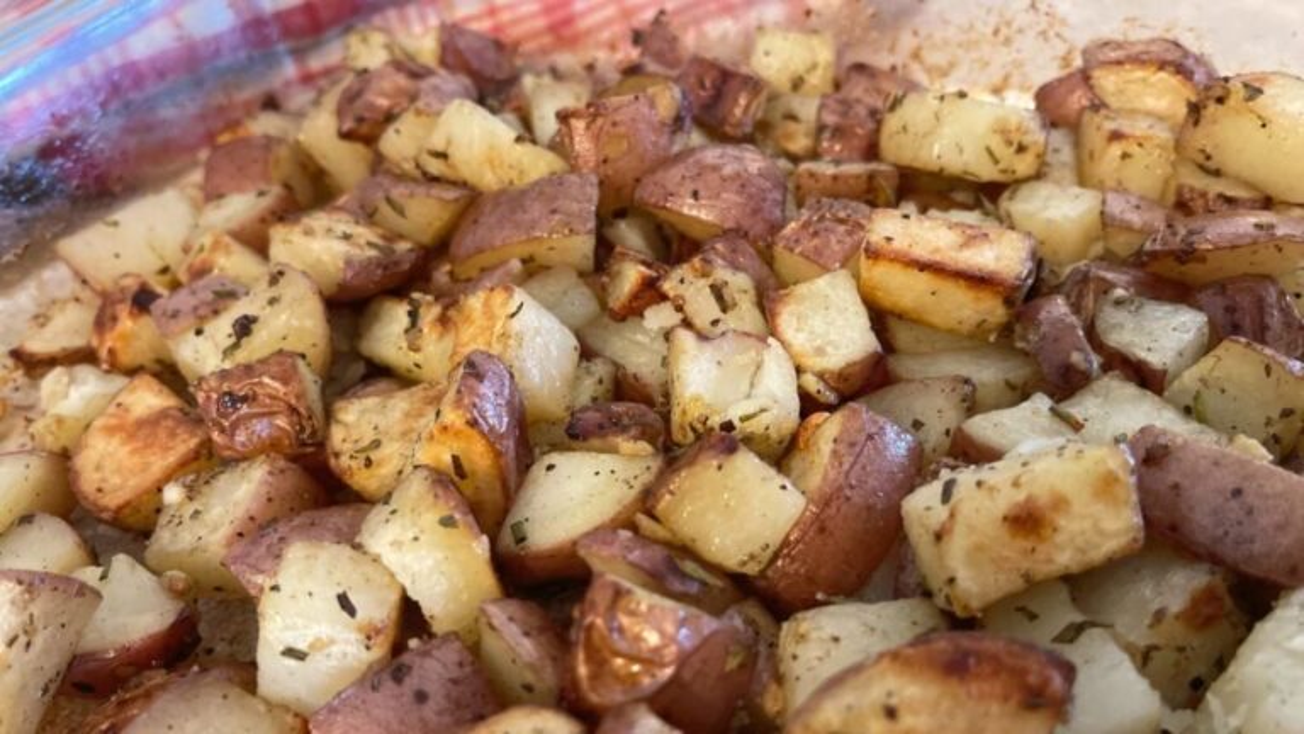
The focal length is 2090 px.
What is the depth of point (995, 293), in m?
0.304
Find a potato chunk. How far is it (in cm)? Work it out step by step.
Location: (1022, 522)
Opposite edges: (916, 554), (1135, 490)
Apparent size = √((1135 − 916)² + (554 − 490)²) = 228 px
Physical size ≈ 2.8 cm
Depth = focal length × physical size ÷ apparent size = 2090 × 2.8 ÷ 228 = 25.7 cm
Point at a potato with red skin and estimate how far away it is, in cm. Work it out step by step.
Location: (841, 507)
Opposite edges: (797, 610), (880, 417)
Apparent size = √((880 − 797)² + (610 − 417)²) = 210 px
Physical size ≈ 2.8 cm
Depth = focal length × physical size ÷ apparent size = 2090 × 2.8 ÷ 210 = 27.9 cm
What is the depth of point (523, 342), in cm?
30.4
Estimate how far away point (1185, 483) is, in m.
0.264
